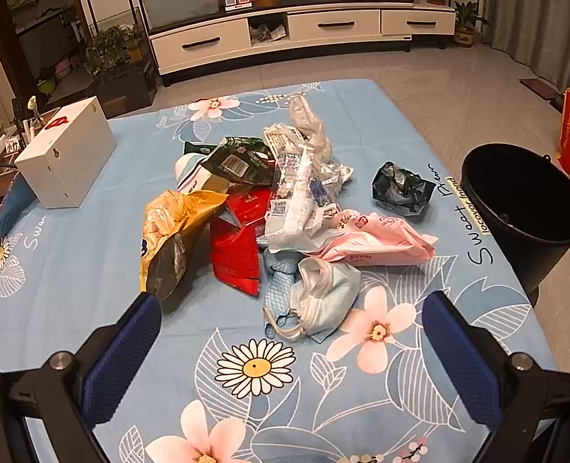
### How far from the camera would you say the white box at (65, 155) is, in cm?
42.1

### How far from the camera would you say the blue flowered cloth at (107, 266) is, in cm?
37.3

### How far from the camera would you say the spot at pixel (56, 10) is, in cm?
221.7

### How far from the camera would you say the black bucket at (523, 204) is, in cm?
46.8

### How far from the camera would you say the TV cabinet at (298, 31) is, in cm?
165.4

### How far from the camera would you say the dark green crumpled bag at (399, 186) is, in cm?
35.8

